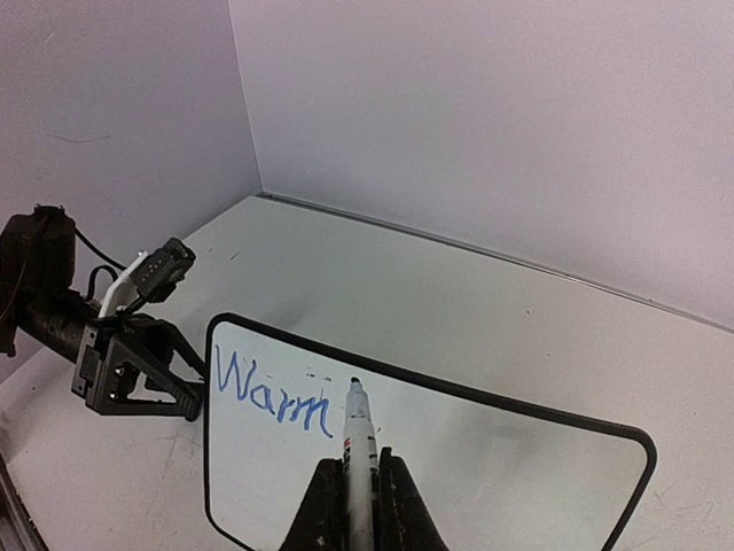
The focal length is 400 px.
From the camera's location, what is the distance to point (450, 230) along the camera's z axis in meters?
0.69

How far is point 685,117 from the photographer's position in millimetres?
362

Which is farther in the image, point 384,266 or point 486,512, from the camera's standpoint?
point 384,266

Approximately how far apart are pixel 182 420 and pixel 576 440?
40.9 centimetres

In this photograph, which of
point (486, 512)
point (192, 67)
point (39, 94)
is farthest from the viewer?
point (192, 67)

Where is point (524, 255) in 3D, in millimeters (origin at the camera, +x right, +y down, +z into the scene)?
(281, -37, 626)

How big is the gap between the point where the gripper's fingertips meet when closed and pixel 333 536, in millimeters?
29

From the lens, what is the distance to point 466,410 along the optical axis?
0.20 meters

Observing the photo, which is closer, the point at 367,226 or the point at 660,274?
the point at 660,274

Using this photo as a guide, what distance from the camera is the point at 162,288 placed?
29.5 centimetres

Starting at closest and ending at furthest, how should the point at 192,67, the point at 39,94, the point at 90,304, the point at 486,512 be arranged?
the point at 486,512
the point at 90,304
the point at 39,94
the point at 192,67

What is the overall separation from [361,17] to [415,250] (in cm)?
39.8

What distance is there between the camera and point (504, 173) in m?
0.57

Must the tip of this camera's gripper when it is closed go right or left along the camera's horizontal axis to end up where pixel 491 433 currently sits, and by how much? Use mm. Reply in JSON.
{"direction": "right", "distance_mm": 70}

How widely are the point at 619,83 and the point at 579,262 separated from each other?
0.29 m

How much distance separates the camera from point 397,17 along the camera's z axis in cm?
51.4

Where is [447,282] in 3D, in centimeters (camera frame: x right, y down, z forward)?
(13.3, 0.8, 57.5)

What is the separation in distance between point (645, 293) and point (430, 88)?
0.47 m

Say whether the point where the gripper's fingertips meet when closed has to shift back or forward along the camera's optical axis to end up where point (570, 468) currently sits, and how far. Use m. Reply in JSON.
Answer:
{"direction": "forward", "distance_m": 0.087}

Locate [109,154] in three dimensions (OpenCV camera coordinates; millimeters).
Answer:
(-429, -213, 569)

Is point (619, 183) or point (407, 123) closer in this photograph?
point (619, 183)

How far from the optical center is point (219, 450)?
0.875 ft

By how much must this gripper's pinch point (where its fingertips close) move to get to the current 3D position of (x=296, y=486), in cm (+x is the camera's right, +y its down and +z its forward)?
(-4.4, 9.2, 15.0)

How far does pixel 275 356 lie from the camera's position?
242 mm

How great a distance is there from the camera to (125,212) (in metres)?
0.63

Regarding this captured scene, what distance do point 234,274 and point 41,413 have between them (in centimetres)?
38.4

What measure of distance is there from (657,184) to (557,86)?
0.20 meters
